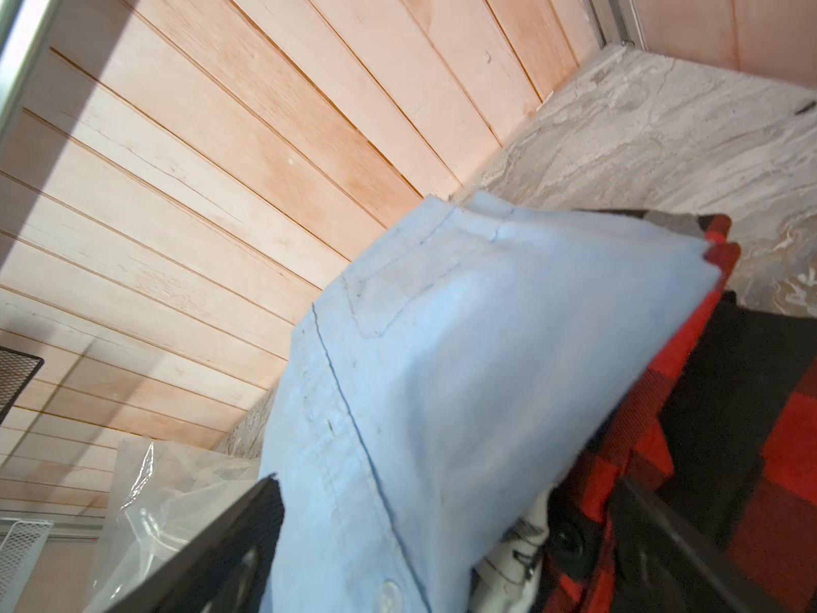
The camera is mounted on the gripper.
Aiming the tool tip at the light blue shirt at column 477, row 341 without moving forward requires 1 centimetre to the right and 2 centimetres up.
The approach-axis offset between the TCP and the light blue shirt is 4 centimetres.
